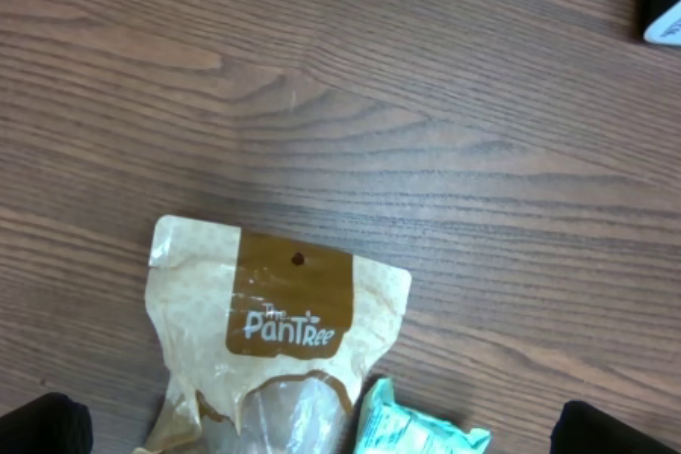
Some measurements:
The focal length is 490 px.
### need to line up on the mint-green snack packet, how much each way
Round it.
right by 2 inches; down by 6 inches

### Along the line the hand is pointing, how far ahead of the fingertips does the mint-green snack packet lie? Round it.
5 inches

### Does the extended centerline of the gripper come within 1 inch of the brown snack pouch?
no

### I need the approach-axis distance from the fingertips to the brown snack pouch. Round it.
6 inches

